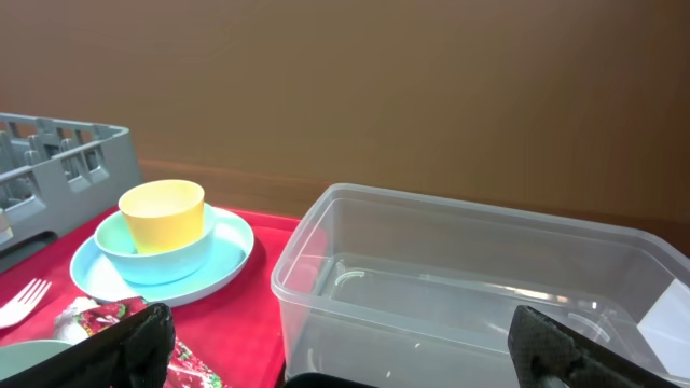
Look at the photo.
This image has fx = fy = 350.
To drag the bowl @ (149, 268) away from the centre of the photo, which way should it be pulled, left or right?
A: right
B: left
-> B
Which side should I shove the bowl @ (149, 268) from, left or right, so it slides out of the frame across the more distant side edge?
A: left
B: right
-> A
If a curtain were drawn across the photo starting from the right edge, would the light blue plate @ (97, 279) be hidden before the centre is?
A: yes
B: no
-> B
